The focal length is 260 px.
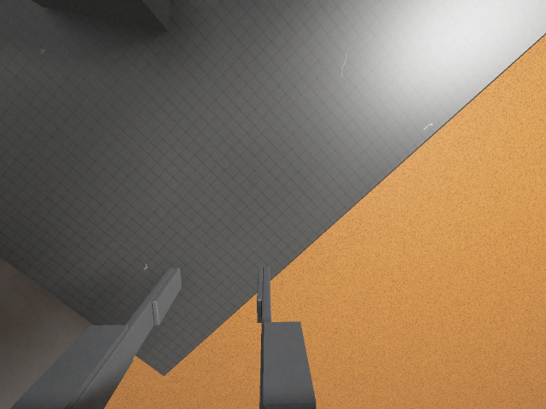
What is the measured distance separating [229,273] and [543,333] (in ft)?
5.781

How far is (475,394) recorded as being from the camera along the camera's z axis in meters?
1.307

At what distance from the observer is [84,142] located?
211mm

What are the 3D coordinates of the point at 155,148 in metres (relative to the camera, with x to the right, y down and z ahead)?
(-0.098, -0.047, 0.215)

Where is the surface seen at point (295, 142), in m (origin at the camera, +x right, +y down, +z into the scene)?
(0.019, -0.053, 0.219)

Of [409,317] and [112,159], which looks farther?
[409,317]

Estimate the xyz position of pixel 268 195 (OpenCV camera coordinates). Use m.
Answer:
(-0.004, -0.008, 0.228)

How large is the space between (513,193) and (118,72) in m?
1.414

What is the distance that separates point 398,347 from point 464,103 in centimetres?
133.0

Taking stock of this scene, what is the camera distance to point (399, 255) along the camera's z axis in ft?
3.634

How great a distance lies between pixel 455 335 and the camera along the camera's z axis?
3.992 feet

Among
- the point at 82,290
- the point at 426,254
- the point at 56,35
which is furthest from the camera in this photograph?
the point at 426,254

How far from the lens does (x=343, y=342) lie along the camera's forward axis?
1.198 metres

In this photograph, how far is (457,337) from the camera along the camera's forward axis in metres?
1.221

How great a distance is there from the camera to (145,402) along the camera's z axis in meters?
1.225

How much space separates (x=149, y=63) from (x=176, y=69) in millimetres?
20

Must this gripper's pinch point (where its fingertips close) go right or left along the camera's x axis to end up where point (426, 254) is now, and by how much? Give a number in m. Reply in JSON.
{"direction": "right", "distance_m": 0.696}

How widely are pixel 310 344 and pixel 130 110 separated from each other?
1.258 m

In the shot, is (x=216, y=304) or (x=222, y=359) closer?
(x=216, y=304)

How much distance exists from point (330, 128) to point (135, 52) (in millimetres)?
165

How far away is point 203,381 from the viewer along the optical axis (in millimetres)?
1212

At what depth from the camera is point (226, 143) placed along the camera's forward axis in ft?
0.711

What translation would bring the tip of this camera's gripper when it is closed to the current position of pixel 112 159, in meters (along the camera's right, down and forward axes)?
(-0.105, -0.079, 0.069)

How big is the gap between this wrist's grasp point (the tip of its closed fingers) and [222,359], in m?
1.258

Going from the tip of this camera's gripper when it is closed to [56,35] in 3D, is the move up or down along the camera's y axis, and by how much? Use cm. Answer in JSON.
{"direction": "up", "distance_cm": 16.8}

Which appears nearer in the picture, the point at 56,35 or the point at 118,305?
the point at 56,35

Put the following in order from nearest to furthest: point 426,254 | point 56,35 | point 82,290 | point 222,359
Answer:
point 56,35, point 82,290, point 426,254, point 222,359
